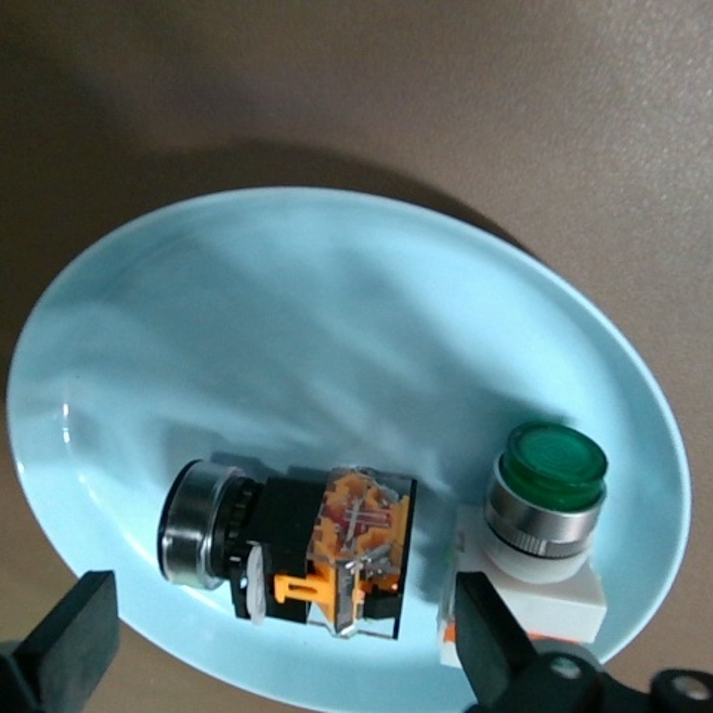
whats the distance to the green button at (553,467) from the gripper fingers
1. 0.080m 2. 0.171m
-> 1
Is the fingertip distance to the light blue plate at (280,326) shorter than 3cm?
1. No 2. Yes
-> 1
